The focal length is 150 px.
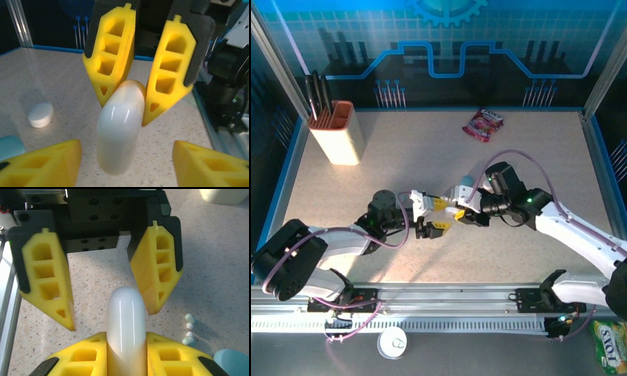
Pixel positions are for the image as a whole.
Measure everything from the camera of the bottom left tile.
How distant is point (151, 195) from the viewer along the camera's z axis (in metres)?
0.109

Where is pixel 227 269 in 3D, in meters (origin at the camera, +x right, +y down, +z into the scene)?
(0.226, -0.033, 0.333)

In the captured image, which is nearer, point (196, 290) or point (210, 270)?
point (196, 290)

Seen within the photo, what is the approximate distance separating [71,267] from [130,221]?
0.654ft

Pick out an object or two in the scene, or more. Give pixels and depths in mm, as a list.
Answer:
- glossy white charging case (125, 313): 77 mm
- light-blue case (233, 362): 228 mm
- earbuds (189, 335): 255 mm

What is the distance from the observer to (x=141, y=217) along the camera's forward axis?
0.113m

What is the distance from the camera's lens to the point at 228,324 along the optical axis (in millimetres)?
279

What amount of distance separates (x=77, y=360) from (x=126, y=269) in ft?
0.808

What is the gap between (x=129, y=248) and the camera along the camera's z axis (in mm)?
141

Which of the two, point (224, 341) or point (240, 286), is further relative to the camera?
point (240, 286)

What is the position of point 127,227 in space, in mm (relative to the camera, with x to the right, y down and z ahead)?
(2, -50, 135)

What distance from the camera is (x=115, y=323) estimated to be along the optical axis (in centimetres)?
7.6

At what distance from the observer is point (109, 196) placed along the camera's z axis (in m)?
0.101

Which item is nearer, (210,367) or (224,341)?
(210,367)

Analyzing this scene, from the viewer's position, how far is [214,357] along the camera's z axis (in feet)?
0.807

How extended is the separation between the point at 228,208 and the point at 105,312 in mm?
444

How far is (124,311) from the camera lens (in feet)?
0.256

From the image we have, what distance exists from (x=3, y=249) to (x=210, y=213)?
496mm
